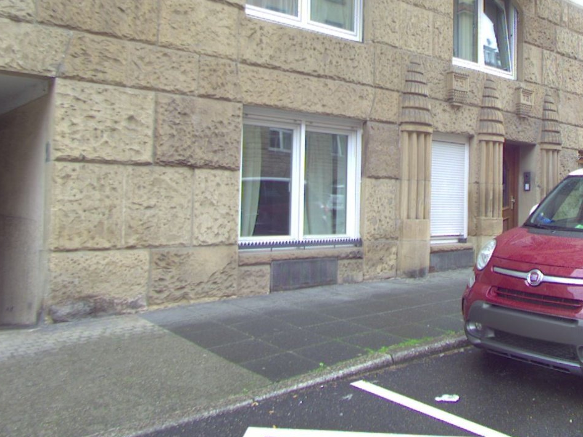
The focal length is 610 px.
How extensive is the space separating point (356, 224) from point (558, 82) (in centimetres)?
566

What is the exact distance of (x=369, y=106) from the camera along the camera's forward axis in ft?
27.4

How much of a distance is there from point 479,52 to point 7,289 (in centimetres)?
776

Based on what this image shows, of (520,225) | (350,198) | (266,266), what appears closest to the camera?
(520,225)

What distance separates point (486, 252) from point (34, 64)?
14.6 feet

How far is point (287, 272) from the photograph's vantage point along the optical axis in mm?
7741

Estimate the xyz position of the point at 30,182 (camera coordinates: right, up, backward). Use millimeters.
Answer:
(-2741, 375, -6710)

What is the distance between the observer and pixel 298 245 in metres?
8.00

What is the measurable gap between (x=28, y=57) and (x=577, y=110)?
1007 centimetres

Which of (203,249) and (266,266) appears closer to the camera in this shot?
(203,249)

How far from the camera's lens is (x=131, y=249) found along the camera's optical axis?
21.4 feet

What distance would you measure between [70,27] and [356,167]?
13.5 feet

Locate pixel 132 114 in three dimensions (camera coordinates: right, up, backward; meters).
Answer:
(-1.63, 1.05, -6.43)

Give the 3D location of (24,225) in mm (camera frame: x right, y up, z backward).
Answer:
(-2842, -55, -6837)

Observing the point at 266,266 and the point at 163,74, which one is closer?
the point at 163,74

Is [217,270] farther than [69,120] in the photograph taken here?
Yes

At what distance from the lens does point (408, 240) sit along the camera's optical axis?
8.77m

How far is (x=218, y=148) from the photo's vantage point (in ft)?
23.1

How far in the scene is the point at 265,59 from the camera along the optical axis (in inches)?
288

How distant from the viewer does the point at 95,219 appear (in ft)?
20.5

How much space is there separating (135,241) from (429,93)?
4928mm

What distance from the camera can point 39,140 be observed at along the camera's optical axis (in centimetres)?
645

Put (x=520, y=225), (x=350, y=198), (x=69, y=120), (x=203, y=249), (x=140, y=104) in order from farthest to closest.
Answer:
(x=350, y=198) → (x=203, y=249) → (x=140, y=104) → (x=69, y=120) → (x=520, y=225)
